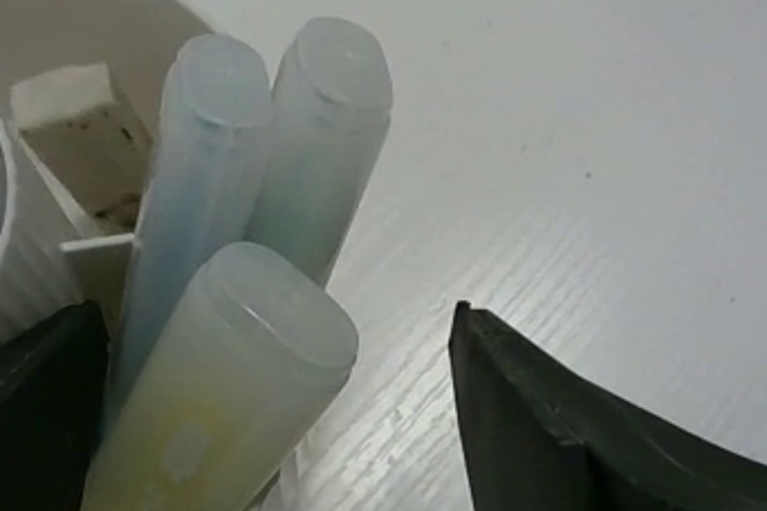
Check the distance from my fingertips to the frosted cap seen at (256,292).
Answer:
3.5cm
